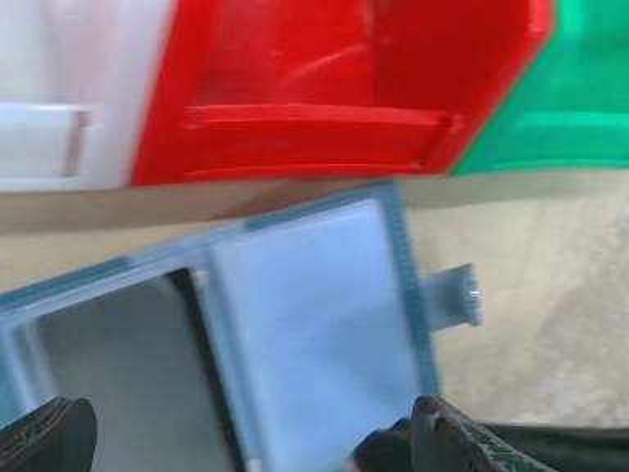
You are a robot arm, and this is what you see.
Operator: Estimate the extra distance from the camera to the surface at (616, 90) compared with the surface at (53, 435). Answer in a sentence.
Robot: The extra depth of the surface at (616, 90) over the surface at (53, 435) is 7.2 inches.
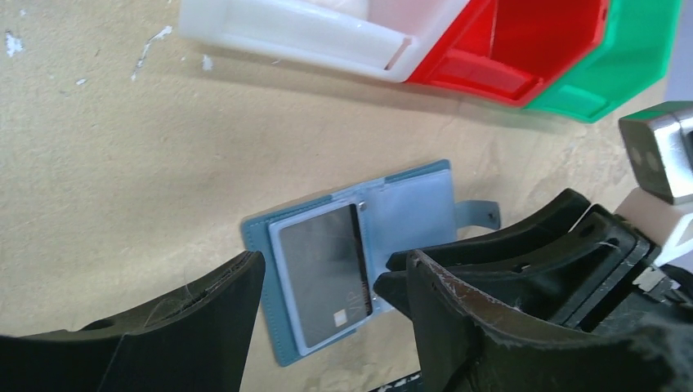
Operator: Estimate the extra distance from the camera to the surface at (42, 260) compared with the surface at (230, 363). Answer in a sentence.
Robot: The extra depth of the surface at (42, 260) over the surface at (230, 363) is 1.8 inches.
